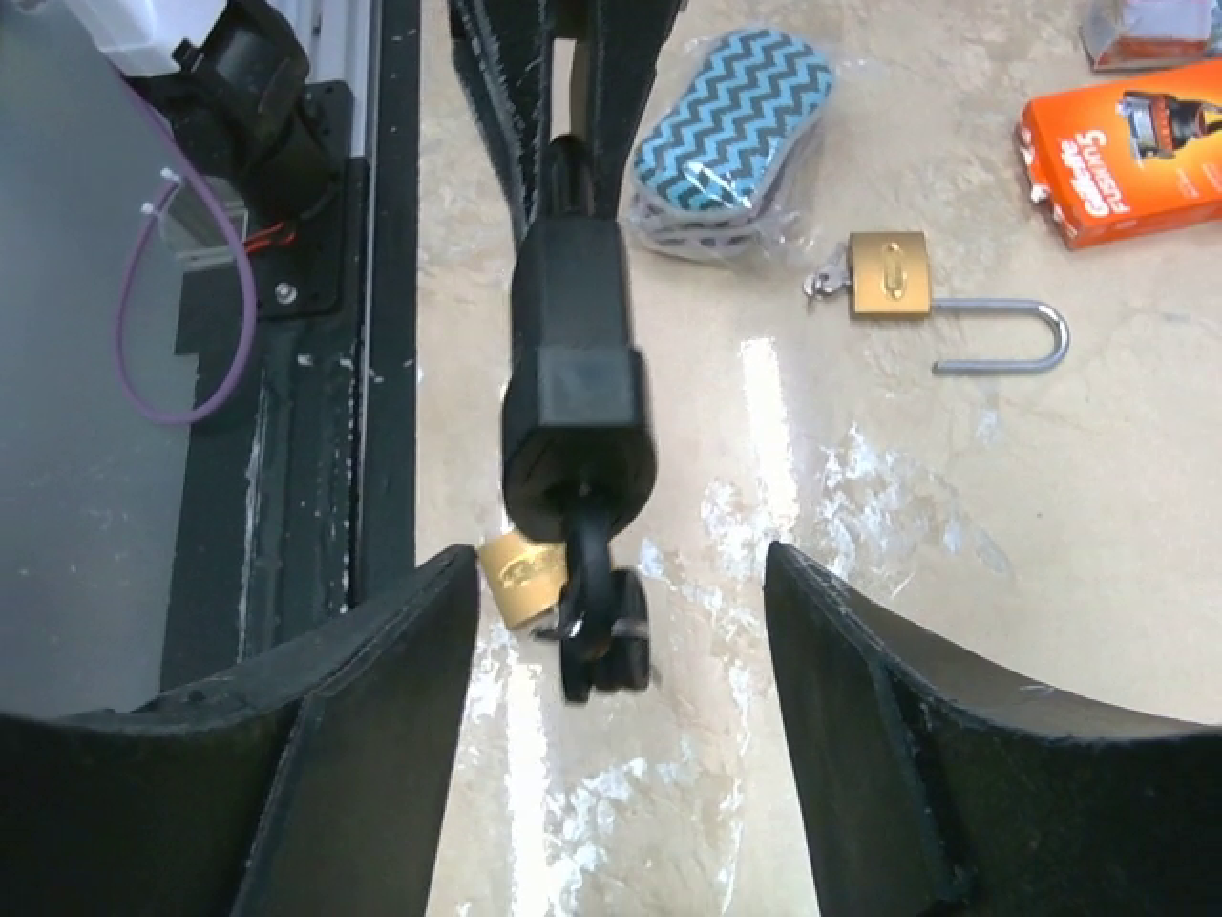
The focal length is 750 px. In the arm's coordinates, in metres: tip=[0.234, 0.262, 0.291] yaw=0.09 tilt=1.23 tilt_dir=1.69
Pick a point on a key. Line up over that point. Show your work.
Key: at (606, 648)
Going straight down, the gripper lands at: (619, 560)
Offset right in the picture ≈ -0.002 m
Offset up in the picture ≈ -0.018 m
Picture right, in the arm's axes = (cos(yaw), sin(yaw)) = (cos(0.09), sin(0.09)) = (0.996, 0.090)
Picture up, in the arm's axes = (-sin(yaw), cos(yaw)) = (-0.090, 0.996)
Move = offset right * picture right + offset up * picture up = -0.002 * (0.996, 0.090) + (-0.018) * (-0.090, 0.996) = (0.000, -0.018) m
New position = tip + move = (0.234, 0.262) + (0.000, -0.018) = (0.234, 0.244) m
Distance to move = sqrt(0.000^2 + (-0.018)^2) = 0.018 m
Lined up before moving (within 0.02 m)? 0.018 < 0.02, so yes
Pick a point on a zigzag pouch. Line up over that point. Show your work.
Zigzag pouch: at (736, 123)
Going straight down, the gripper lands at: (619, 560)
Offset right in the picture ≈ 0.050 m
Offset up in the picture ≈ 0.318 m
Picture right, in the arm's axes = (cos(yaw), sin(yaw)) = (cos(0.09), sin(0.09)) = (0.996, 0.090)
Picture up, in the arm's axes = (-sin(yaw), cos(yaw)) = (-0.090, 0.996)
Move = offset right * picture right + offset up * picture up = 0.050 * (0.996, 0.090) + 0.318 * (-0.090, 0.996) = (0.021, 0.321) m
New position = tip + move = (0.234, 0.262) + (0.021, 0.321) = (0.255, 0.583) m
Distance to move = sqrt(0.021^2 + 0.321^2) = 0.322 m
Lined up before moving (within 0.02 m)? 0.322 >= 0.02, so no
